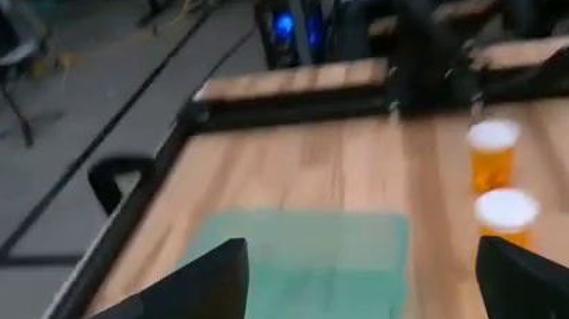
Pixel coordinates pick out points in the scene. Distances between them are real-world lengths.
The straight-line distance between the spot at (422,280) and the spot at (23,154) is 2.863 m.
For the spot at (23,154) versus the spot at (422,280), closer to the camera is the spot at (422,280).
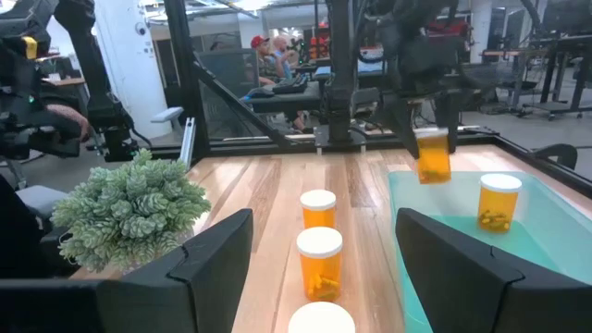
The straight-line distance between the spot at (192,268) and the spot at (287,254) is 0.342 m.
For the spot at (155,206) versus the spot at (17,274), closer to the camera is the spot at (155,206).
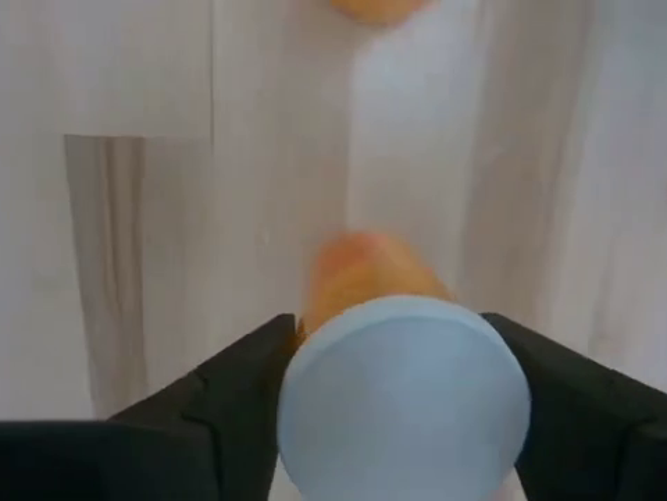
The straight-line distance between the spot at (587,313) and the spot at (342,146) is 0.128 m.
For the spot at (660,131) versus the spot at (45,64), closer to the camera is the spot at (45,64).
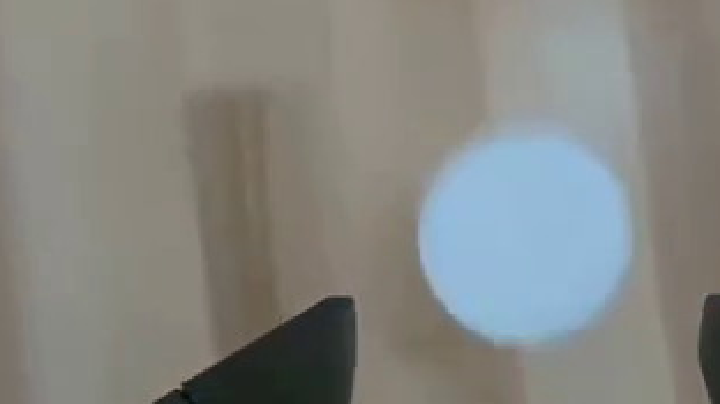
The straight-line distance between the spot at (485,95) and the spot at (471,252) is 0.080 m.
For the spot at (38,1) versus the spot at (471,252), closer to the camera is the spot at (471,252).
